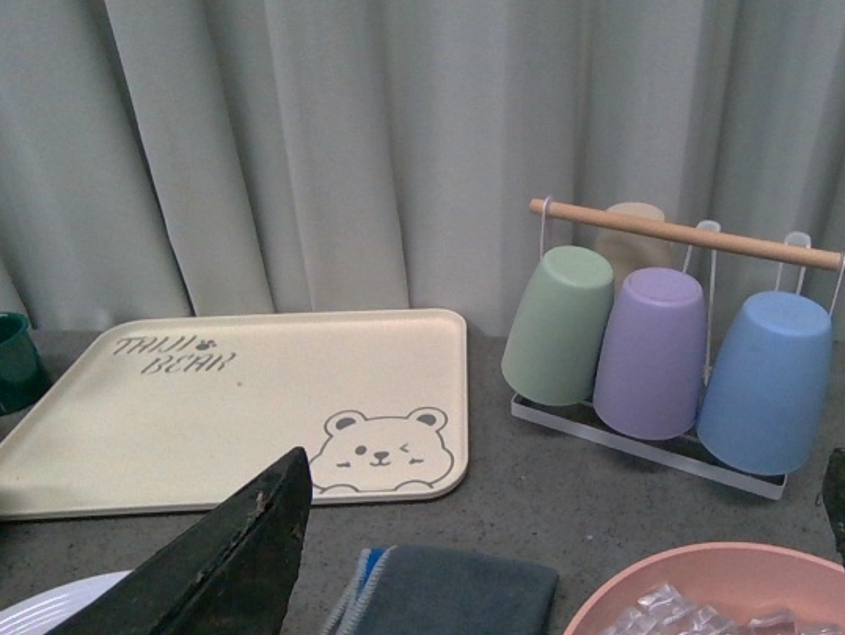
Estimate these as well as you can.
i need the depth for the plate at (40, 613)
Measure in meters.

roughly 0.366 meters

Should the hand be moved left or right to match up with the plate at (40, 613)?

left

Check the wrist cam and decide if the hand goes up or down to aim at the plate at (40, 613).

down

